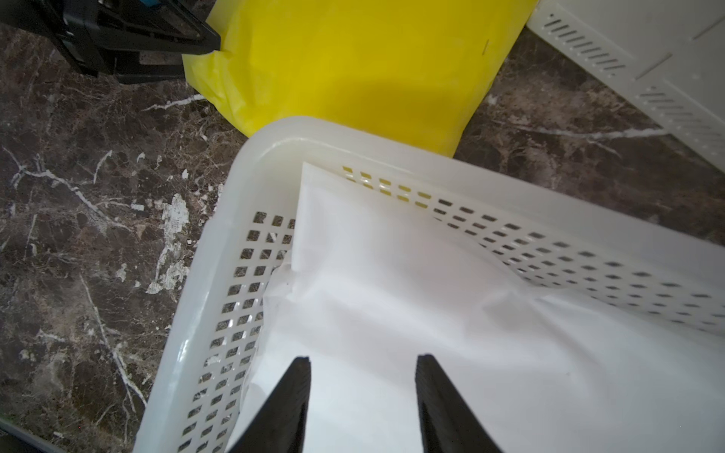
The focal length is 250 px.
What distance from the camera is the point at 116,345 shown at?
0.278 meters

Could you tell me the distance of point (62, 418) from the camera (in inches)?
11.50

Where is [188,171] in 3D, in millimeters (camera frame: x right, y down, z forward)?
(-177, -54, 263)

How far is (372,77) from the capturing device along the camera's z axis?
0.204 metres

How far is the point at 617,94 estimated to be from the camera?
0.188 m

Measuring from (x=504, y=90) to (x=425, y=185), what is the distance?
0.485 feet

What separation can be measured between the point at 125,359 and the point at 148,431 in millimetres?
196

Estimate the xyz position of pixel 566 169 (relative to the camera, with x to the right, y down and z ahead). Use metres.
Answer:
(0.158, -0.041, 0.194)

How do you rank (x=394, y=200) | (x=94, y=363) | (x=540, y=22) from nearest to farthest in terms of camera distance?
(x=394, y=200) → (x=540, y=22) → (x=94, y=363)

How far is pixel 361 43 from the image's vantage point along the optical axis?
20.2 cm

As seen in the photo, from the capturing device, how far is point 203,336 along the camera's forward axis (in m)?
0.140

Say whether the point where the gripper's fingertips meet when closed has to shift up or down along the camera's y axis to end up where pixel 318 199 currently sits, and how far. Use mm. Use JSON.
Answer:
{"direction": "up", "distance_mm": 65}

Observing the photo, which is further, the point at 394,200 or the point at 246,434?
the point at 394,200

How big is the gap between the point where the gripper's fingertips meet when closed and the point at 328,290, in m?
0.078

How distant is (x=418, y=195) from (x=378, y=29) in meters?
0.149

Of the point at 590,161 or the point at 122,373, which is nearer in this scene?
the point at 590,161

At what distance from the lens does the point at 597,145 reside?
19.0 cm

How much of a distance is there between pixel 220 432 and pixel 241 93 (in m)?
0.257

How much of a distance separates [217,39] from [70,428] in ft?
1.393

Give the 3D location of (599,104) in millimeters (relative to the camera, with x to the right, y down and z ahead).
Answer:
(181, -86, 190)

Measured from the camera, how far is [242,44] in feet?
0.712

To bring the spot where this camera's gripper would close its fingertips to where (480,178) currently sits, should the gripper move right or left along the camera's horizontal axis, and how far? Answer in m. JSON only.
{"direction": "right", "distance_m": 0.051}

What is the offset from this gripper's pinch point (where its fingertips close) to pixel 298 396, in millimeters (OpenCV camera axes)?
(-19, -3, -18)

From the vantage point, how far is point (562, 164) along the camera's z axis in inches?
7.64

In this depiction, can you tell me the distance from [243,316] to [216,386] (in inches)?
1.96

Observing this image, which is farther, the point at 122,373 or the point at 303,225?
the point at 122,373

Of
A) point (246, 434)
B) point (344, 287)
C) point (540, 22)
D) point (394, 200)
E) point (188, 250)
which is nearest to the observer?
point (246, 434)
